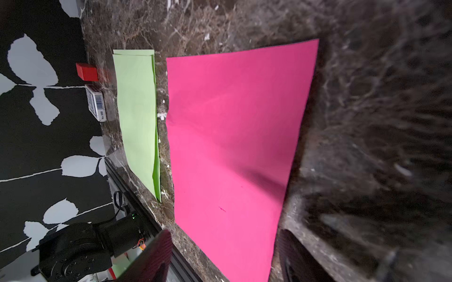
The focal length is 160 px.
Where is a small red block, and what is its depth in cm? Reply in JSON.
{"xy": [87, 71], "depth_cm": 36.1}
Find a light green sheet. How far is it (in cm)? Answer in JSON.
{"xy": [134, 62], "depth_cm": 22.1}
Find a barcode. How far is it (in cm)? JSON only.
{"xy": [99, 105], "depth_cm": 37.8}
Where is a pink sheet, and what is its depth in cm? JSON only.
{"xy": [239, 94], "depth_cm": 11.4}
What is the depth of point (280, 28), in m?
0.088
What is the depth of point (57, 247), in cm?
25.0
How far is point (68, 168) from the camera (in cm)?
48.2
